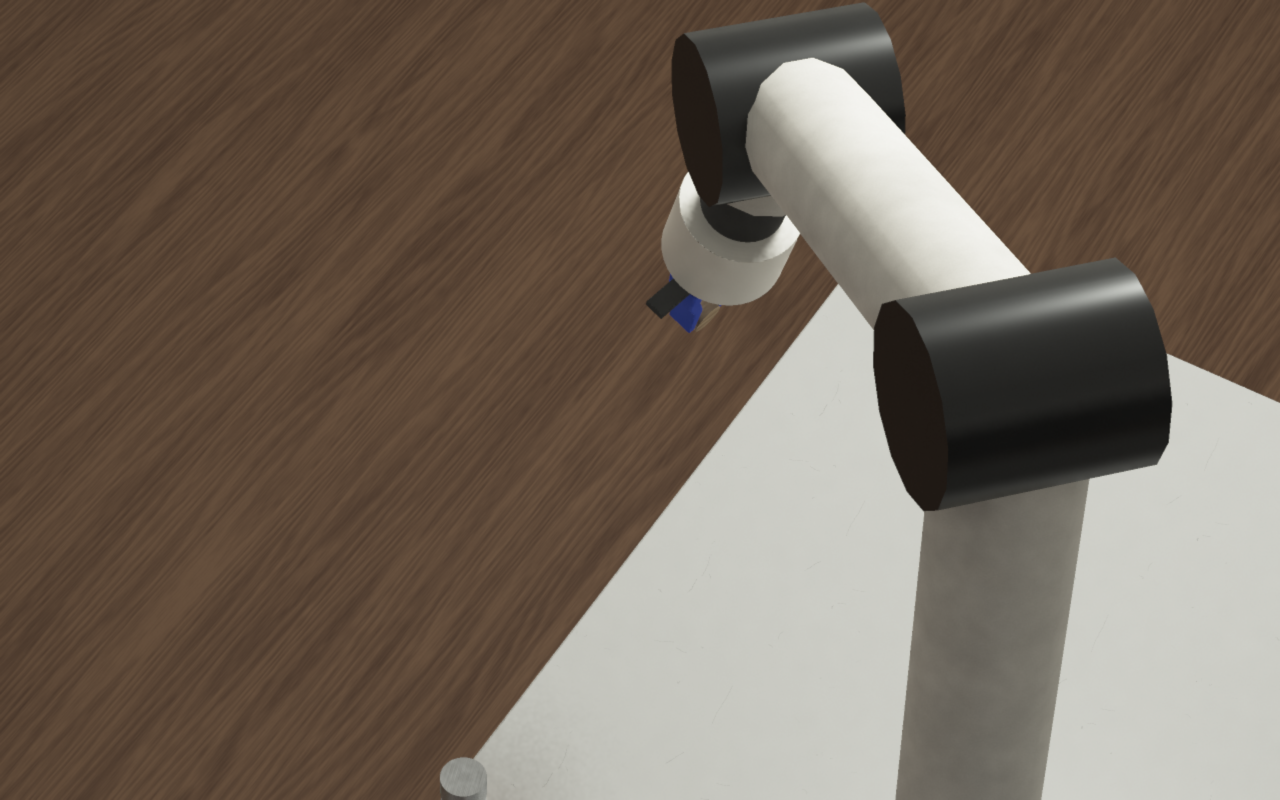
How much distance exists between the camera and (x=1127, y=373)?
1.53 metres

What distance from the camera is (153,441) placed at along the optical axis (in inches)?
137.49

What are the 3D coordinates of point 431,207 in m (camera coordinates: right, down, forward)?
(-0.245, -0.226, 3.744)

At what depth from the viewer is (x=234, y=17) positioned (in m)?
3.95

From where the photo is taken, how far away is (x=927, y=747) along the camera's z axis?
1728mm

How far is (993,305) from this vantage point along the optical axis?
1.54 meters

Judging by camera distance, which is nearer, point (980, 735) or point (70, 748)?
point (980, 735)

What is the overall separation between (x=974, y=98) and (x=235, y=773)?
1.31 m

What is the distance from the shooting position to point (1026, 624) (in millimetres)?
1642

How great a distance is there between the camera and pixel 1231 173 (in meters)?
3.83

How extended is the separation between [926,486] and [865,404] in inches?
42.75

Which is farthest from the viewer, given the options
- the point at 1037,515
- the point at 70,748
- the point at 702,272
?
the point at 70,748

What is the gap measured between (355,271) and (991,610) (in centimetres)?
211.7

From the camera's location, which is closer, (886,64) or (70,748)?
(886,64)

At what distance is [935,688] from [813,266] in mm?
2034

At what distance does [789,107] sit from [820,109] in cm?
2.8

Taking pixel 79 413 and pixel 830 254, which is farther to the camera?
pixel 79 413

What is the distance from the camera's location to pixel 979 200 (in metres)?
3.79

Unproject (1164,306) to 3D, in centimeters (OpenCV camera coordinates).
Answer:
(60.7, -10.8, 368.1)

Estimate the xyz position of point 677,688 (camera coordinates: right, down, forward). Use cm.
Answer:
(2.9, 22.2, 245.0)

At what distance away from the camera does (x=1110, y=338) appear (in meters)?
1.54

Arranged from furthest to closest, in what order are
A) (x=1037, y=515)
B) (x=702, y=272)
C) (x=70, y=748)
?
(x=70, y=748) > (x=702, y=272) > (x=1037, y=515)

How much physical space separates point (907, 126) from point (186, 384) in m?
0.94
